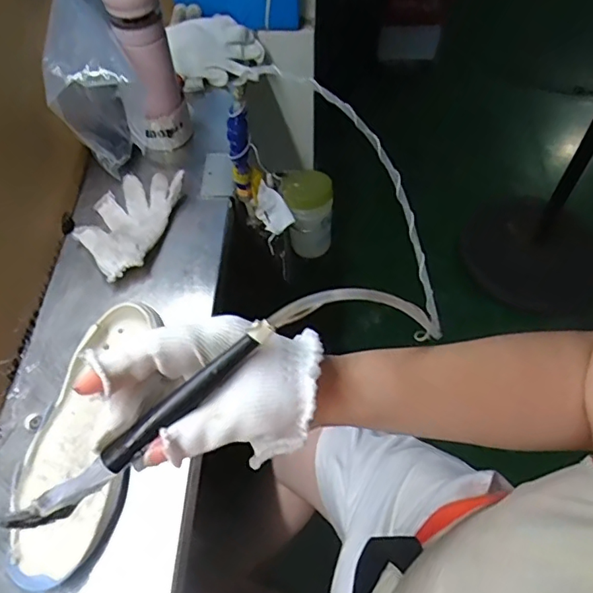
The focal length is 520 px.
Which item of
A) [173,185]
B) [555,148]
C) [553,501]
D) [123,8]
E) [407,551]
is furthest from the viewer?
[555,148]

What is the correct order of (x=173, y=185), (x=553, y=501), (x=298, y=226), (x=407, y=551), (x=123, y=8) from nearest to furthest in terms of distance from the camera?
(x=553, y=501) → (x=407, y=551) → (x=123, y=8) → (x=173, y=185) → (x=298, y=226)

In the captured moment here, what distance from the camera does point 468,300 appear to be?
59.80 inches

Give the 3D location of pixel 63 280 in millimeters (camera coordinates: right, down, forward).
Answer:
(-295, -20, 662)

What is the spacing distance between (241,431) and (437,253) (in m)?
1.281

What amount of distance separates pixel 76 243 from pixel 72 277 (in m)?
0.048

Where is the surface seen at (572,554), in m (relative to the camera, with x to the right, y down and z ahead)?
(0.117, 0.110, 0.222)

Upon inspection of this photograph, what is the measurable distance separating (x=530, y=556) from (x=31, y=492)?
464 mm

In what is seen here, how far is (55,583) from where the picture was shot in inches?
18.47

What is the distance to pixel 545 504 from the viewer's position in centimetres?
25.4

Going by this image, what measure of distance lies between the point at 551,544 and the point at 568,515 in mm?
15

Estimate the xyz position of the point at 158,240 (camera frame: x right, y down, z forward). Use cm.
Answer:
(-18.0, -7.3, 68.3)

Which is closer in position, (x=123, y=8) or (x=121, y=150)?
(x=123, y=8)

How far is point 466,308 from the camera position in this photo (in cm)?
152.3

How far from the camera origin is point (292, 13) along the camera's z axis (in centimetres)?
90.8

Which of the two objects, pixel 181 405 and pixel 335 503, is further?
pixel 335 503

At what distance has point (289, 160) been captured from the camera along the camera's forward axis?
1188 mm

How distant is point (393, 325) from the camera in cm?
147.2

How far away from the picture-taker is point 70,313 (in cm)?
63.7

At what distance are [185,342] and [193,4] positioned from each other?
2.659 feet

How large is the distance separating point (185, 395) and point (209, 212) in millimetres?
480

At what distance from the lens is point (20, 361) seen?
60.3 centimetres

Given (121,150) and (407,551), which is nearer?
(407,551)
